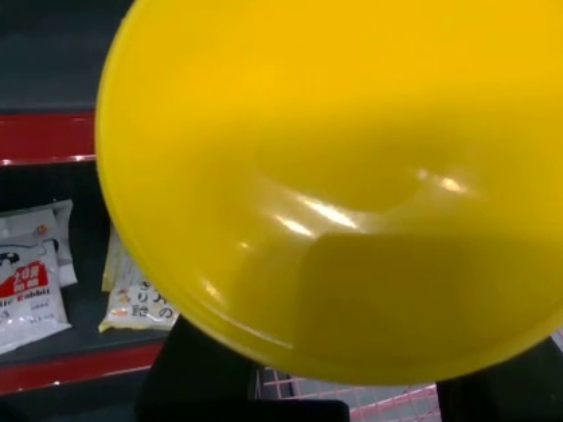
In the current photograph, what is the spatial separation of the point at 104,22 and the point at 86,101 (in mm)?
152

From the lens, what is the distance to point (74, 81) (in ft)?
1.222

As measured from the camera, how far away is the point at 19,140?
338 mm

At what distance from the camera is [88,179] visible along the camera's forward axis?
77.3cm

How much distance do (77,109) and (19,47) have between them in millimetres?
123

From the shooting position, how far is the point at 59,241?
2.328ft

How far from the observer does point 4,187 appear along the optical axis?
74.9 cm

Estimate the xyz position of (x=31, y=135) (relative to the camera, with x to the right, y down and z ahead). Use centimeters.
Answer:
(-18.8, -5.7, 33.9)

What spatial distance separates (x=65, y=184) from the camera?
0.766 meters

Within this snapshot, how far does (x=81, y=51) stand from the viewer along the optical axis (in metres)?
0.409

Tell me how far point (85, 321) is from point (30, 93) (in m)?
0.408

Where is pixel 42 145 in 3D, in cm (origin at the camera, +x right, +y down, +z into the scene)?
(-18.2, -4.9, 34.3)

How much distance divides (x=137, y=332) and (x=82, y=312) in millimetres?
92

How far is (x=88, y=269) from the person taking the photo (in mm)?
712

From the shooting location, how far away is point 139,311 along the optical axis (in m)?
0.654

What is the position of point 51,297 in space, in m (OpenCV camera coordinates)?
(-0.333, 0.126, 0.651)
